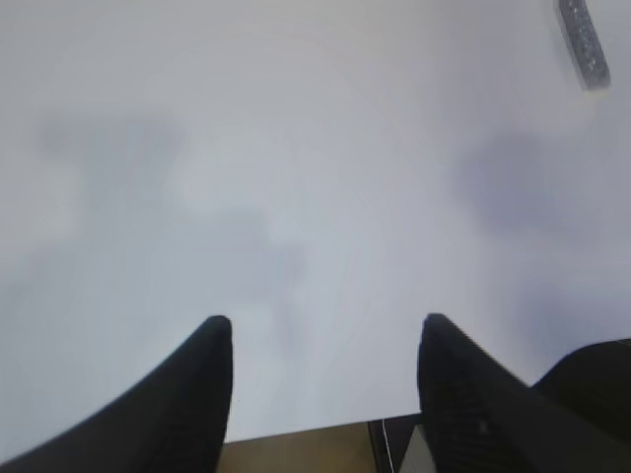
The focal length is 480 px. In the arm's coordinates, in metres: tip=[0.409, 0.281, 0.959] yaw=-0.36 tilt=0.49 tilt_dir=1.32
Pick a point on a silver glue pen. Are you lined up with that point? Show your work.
Silver glue pen: pixel (584, 40)
Spot straight below the gripper: (337, 305)
Offset right in the picture: about 0.159 m
Offset up in the picture: about 0.174 m
Picture right, in the arm's axes = (cos(yaw), sin(yaw)) = (cos(-0.36), sin(-0.36)) = (0.936, -0.352)
Picture up, in the arm's axes = (-sin(yaw), cos(yaw)) = (0.352, 0.936)
Move = offset right * picture right + offset up * picture up = 0.159 * (0.936, -0.352) + 0.174 * (0.352, 0.936) = (0.210, 0.107) m
Goal = tip + move = (0.409, 0.281) + (0.210, 0.107) = (0.619, 0.388) m
Distance to move = sqrt(0.210^2 + 0.107^2) = 0.236 m
Lined up (within 0.02 m)? 0.236 >= 0.02, so no
